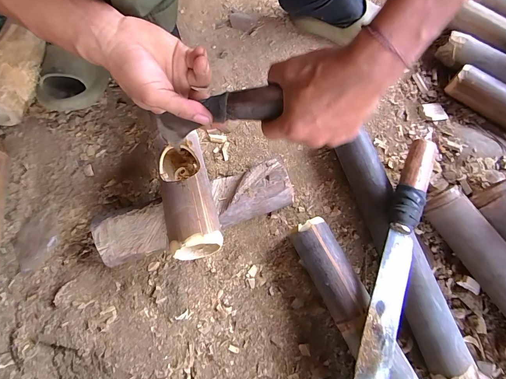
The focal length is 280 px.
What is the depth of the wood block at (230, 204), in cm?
40.8
